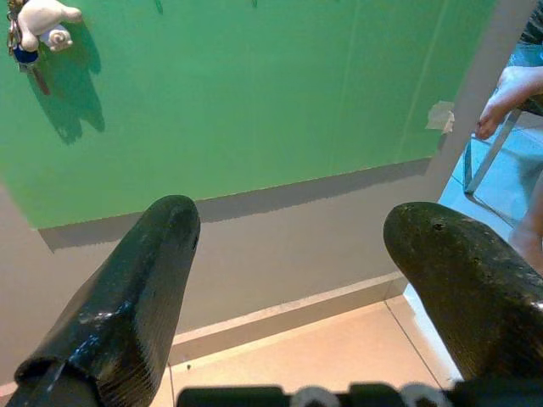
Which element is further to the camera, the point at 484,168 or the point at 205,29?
the point at 484,168

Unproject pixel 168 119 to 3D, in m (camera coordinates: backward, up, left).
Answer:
(-0.391, 0.091, 0.118)

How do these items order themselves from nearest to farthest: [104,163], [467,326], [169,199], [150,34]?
[467,326] → [169,199] → [150,34] → [104,163]

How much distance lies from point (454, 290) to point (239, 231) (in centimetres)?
50.4

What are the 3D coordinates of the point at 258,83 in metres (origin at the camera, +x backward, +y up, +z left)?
(-0.399, 0.134, 0.016)

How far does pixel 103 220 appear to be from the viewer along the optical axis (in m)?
0.458

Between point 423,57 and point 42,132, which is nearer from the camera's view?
point 42,132

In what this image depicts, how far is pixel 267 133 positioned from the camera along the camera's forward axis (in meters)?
0.446

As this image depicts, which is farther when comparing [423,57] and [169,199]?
[423,57]

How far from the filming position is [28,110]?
1.113ft

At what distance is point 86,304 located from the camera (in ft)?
0.192

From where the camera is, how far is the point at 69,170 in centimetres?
39.3

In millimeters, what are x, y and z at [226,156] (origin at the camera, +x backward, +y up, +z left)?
(-448, 55, 60)

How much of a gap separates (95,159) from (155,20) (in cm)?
16.9

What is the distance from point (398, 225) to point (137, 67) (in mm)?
335

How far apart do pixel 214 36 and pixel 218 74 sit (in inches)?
1.53

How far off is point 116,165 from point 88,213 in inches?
3.21

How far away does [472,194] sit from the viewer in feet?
3.641

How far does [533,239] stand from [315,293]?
24.16 inches

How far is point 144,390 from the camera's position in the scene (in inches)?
2.55

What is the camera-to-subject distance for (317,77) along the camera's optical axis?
1.371ft

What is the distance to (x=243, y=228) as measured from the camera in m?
0.566

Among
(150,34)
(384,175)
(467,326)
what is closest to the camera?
(467,326)
